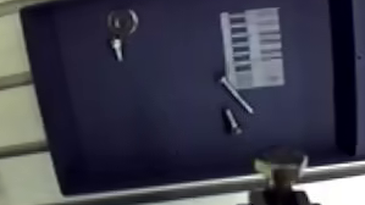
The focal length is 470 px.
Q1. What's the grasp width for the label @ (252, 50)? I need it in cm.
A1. My estimate is 3.5 centimeters.

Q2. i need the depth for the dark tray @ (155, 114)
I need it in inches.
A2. It's 11.9 inches away.

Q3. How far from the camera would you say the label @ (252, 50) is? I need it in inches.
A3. Maybe 11.2 inches.

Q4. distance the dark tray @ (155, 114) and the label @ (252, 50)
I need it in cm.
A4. I get 7.4 centimeters.

